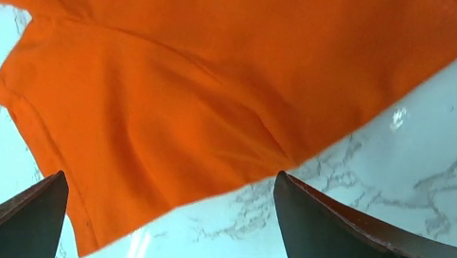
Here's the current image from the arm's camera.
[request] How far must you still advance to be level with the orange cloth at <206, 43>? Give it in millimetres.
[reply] 92 millimetres in the pointing direction.
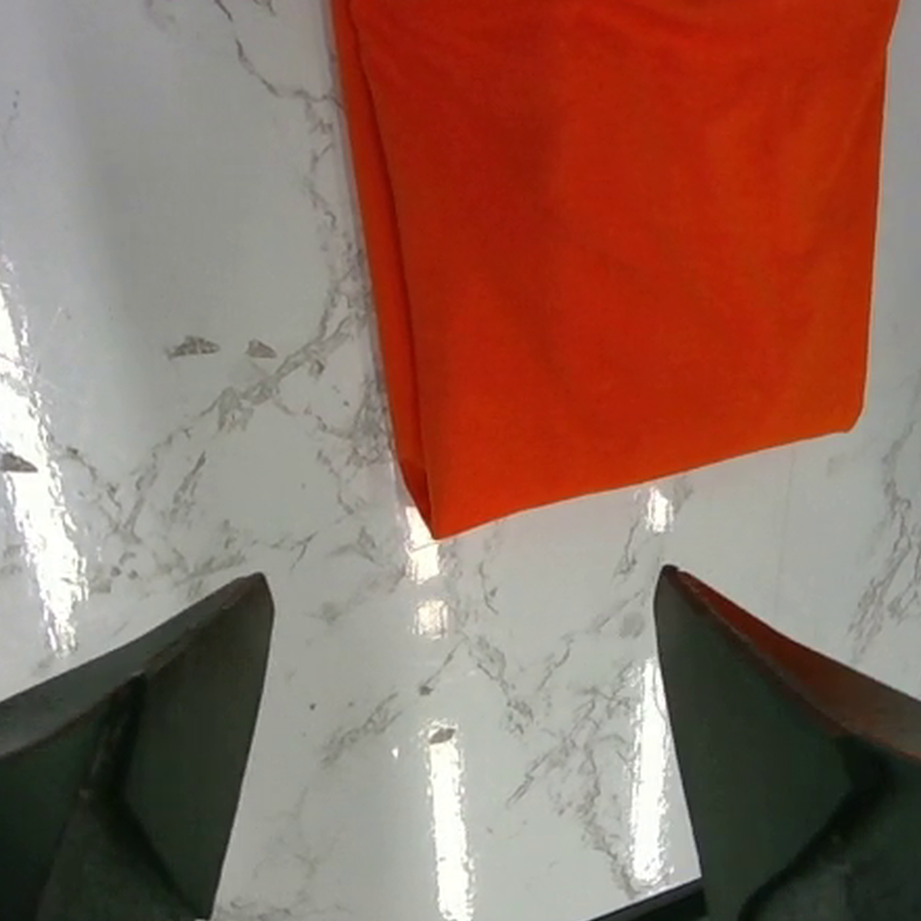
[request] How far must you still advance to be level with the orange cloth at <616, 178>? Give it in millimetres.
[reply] 163 millimetres in the pointing direction.
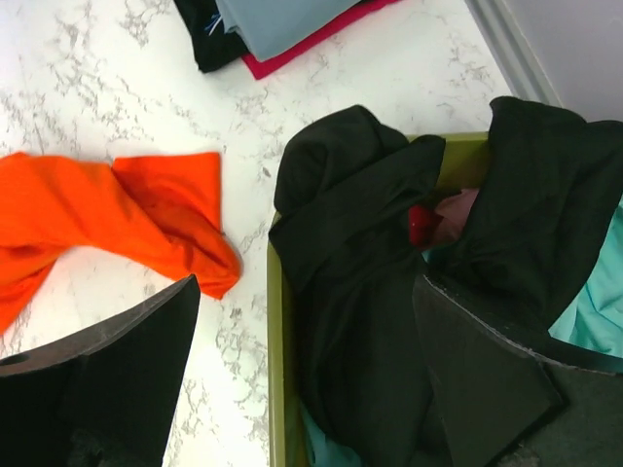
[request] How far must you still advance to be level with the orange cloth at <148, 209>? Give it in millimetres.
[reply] 196 millimetres in the pointing direction.
